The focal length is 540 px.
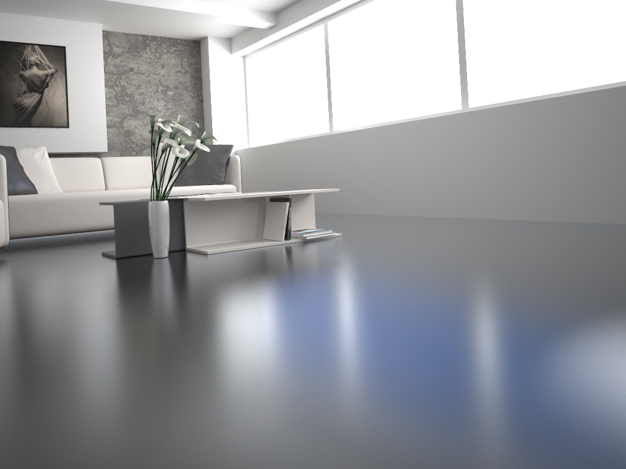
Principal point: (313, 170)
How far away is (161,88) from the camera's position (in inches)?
296

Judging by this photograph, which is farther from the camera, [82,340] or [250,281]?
[250,281]

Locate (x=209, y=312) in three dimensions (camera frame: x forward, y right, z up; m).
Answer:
(1.63, -0.31, -0.43)

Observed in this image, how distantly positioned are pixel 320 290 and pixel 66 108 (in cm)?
570

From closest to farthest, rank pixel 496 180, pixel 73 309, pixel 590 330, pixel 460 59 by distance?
pixel 590 330 < pixel 73 309 < pixel 496 180 < pixel 460 59

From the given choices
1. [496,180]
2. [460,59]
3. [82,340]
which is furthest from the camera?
[460,59]

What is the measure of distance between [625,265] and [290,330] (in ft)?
4.59

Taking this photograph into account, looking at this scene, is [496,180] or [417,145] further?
[417,145]

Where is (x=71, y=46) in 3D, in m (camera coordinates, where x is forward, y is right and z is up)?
(6.63, -2.97, 1.52)

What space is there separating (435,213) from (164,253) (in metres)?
2.58

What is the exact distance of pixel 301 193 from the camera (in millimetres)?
3724

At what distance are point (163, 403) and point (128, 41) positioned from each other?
7.06 metres

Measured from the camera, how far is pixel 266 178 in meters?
7.14

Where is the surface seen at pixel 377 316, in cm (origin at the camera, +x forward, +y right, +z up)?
(148, 18, -40)

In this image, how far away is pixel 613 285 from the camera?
1.71 metres

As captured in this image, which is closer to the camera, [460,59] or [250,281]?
[250,281]

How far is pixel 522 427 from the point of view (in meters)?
0.80

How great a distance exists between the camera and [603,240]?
271cm

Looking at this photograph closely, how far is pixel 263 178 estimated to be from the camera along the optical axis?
284 inches

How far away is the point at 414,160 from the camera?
4.89 metres

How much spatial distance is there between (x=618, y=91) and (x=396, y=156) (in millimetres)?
2069

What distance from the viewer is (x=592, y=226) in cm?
334

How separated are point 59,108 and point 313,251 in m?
4.91
